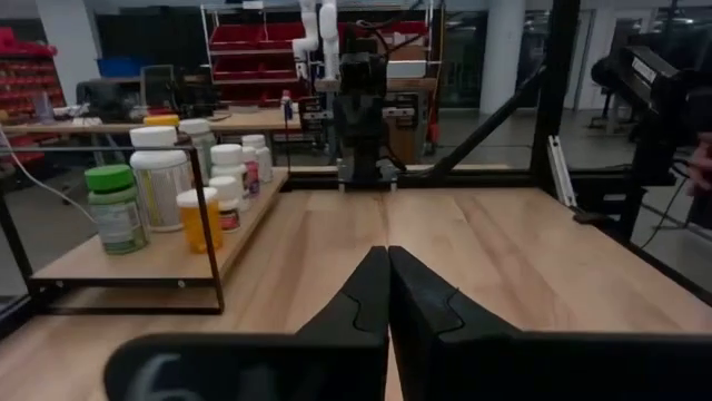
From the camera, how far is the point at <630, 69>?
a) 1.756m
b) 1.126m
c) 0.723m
c) 0.723m
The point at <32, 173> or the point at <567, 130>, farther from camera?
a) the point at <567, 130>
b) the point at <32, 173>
a) the point at <567, 130>
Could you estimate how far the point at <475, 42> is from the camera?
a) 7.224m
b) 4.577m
b) 4.577m
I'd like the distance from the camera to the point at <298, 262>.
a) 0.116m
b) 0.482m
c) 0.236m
b) 0.482m
